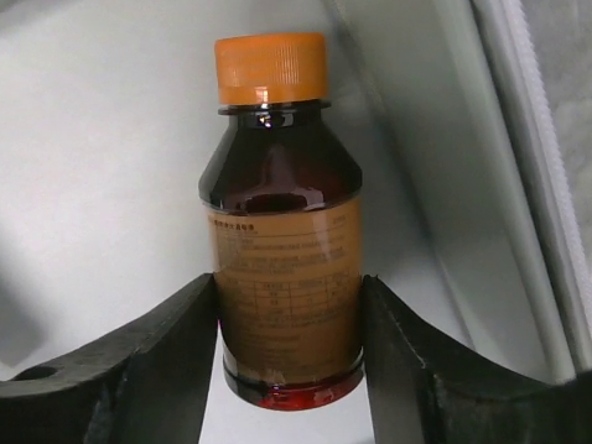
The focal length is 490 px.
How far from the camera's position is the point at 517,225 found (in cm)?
9.1

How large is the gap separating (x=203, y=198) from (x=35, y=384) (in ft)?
0.23

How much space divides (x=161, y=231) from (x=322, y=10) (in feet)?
0.29

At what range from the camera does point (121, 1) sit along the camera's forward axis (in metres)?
0.14

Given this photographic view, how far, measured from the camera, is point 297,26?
5.95 inches

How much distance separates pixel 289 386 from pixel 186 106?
9.0cm

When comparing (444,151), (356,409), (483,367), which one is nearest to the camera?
(483,367)

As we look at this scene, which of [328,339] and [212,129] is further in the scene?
[212,129]

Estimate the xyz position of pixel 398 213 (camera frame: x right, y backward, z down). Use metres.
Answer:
(0.036, -0.169, -0.003)

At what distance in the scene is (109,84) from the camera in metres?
0.15

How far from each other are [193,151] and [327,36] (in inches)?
2.19

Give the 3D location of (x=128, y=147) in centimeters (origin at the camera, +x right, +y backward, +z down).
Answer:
(-5.3, -15.5, -2.4)

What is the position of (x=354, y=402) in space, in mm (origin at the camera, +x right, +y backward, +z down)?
(23, -189, 71)

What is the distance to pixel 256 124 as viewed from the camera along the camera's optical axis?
0.12 metres

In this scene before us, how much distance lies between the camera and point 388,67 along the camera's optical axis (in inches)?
5.16

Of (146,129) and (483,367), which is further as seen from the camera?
(146,129)

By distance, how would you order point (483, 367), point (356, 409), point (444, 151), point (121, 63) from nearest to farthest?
point (483, 367), point (444, 151), point (121, 63), point (356, 409)

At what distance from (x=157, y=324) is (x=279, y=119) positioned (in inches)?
2.19

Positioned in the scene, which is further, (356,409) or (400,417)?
(356,409)

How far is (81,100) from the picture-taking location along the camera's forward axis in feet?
0.50

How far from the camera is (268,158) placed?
119mm

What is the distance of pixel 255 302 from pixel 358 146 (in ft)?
0.21

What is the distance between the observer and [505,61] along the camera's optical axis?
78 mm
